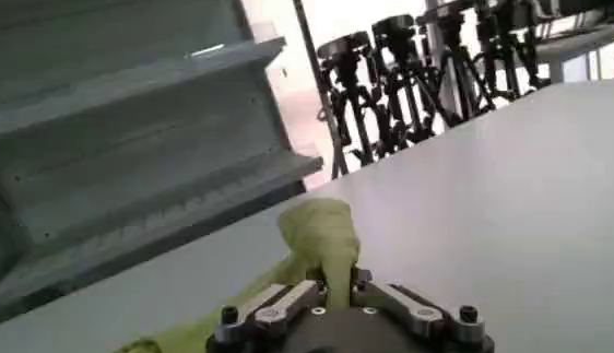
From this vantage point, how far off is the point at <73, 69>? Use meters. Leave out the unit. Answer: 1.167
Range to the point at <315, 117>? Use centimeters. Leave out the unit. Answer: 148.9
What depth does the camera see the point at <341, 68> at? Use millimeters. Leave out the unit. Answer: 1255
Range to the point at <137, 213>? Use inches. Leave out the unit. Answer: 43.9
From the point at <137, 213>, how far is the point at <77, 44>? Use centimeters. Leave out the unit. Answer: 57.3
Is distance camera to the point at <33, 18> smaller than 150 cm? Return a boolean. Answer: True
